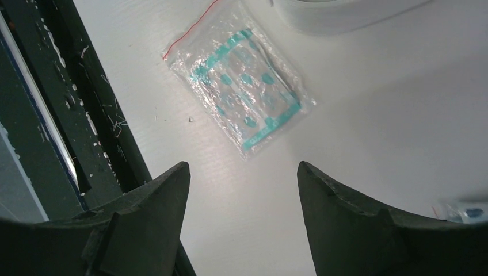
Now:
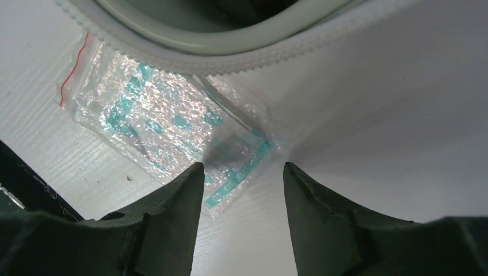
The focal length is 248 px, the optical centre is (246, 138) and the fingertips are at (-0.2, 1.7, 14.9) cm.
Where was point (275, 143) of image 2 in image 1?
[304, 104]
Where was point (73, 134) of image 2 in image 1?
[164, 80]
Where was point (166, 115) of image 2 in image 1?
[237, 72]
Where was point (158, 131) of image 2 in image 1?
[228, 83]
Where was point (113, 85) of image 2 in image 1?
[208, 48]
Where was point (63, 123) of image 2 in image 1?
[159, 71]
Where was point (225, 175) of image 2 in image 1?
[264, 122]
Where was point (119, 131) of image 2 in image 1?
[200, 80]
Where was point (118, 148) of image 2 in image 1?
[196, 93]
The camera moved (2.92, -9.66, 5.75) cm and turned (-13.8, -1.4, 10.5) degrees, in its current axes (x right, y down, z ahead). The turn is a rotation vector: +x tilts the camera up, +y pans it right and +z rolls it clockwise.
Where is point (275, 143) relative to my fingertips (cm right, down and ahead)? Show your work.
Same point in image 1: (304, 104)
Lens distortion: small
Corrected for the turn = (304, 104) rotated by (13.8, 1.4, -10.5) degrees = (301, 28)
Parallax in y = 28 - 143 = -115 px
Pixels from centre = 28 - 138 = -110 px
Depth = (focal length × move down - pixels from centre × move ahead) / parallax = (248 × (-9.66) - (-110) × 5.75) / (-115) = (-2395.68 - (-632.5)) / (-115) = -1763.18 / (-115) = 15.3 cm
Right of the camera = (x - centre x) × depth / focal length = (275 - 246) × 15.3 / 248 = 1.8 cm
Down from the camera = (y - centre y) × depth / focal length = (143 - 138) × 15.3 / 248 = 0.3 cm
Offset = (right, down, depth) - fingertips = (1.8, 0.3, 15.3) - (-0.2, 1.7, 14.9) = (2.0, -1.4, 0.4) cm
Between the fingers? maybe
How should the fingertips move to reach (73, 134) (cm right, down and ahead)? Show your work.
Same point in image 1: (164, 80)
Lens distortion: small
Corrected for the turn = (164, 80) rotated by (13.8, 1.4, -10.5) degrees = (149, 30)
Parallax in y = 30 - 134 = -104 px
Pixels from centre = 30 - 138 = -108 px
Depth = (focal length × move down - pixels from centre × move ahead) / parallax = (248 × (-9.66) - (-108) × 5.75) / (-104) = (-2395.68 - (-621)) / (-104) = -1774.68 / (-104) = 17.1 cm
Right of the camera = (x - centre x) × depth / focal length = (73 - 246) × 17.1 / 248 = -11.9 cm
Down from the camera = (y - centre y) × depth / focal length = (134 - 138) × 17.1 / 248 = -0.3 cm
Offset = (right, down, depth) - fingertips = (-11.9, -0.3, 17.1) - (-0.2, 1.7, 14.9) = (-11.7, -2.0, 2.2) cm
Between the fingers? no
